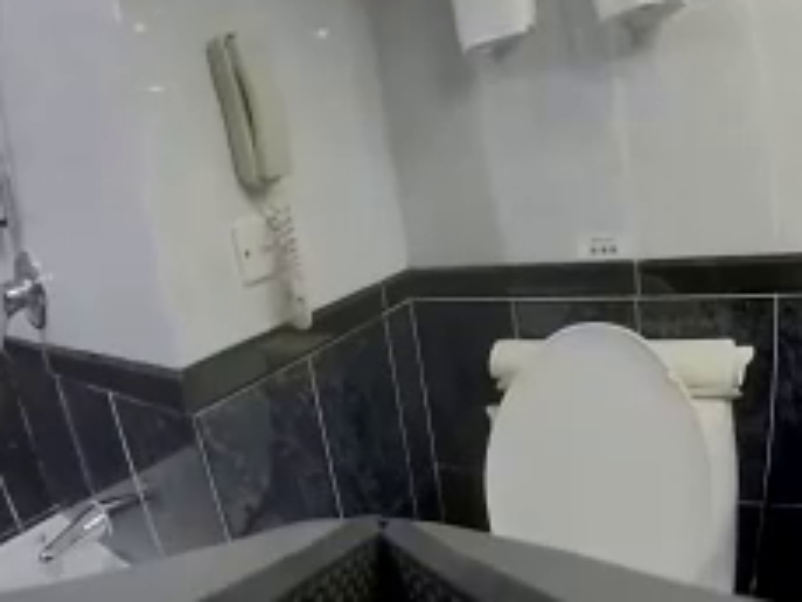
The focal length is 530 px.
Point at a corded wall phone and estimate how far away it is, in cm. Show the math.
Position in the image: (246, 85)
Opposite edges: (234, 34), (304, 327)
Apparent span = √((304 - 234)² + (327 - 34)²) = 301 px
Physical span ≈ 42.1 cm
Distance = focal length × physical span / apparent span = 530 × 42.1 / 301 = 74.1 cm
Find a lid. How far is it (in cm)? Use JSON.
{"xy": [597, 463], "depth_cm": 72.8}
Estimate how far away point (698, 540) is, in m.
0.631
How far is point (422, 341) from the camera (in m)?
1.121
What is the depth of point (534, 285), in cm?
95.8
